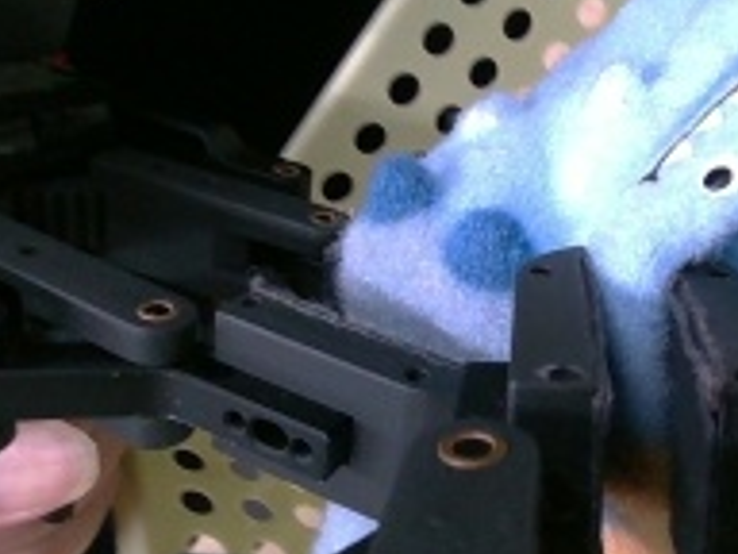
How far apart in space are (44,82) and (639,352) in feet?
0.436

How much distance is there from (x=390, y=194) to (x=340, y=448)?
0.134ft

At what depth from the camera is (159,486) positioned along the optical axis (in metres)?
0.215

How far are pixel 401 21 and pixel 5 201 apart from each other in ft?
0.318

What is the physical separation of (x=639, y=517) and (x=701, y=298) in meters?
0.024

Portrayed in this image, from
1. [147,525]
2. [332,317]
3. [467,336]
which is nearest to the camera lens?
[467,336]

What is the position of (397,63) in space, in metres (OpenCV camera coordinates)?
(0.008, -0.053, 0.209)

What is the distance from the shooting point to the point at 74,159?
167 mm

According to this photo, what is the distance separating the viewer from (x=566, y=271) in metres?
0.086

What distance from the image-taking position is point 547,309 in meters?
0.078

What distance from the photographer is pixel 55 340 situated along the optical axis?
0.396 feet

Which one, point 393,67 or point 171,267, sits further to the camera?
point 393,67

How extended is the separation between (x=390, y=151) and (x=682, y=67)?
0.133 m

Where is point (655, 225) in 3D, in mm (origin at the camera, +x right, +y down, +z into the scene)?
(31, -6, 86)

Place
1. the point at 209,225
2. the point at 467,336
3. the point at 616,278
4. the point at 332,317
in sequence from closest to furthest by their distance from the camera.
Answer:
the point at 616,278, the point at 467,336, the point at 332,317, the point at 209,225

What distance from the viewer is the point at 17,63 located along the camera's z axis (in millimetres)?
174

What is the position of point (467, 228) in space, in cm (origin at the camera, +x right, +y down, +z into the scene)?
(1.5, -0.7, 12.4)

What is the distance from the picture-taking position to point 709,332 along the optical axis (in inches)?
2.77

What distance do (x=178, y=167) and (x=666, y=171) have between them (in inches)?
4.15

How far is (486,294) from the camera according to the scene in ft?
0.389

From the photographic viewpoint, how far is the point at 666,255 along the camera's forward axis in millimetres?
86

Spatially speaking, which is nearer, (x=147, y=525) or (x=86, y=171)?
(x=86, y=171)

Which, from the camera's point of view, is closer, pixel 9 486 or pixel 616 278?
pixel 616 278
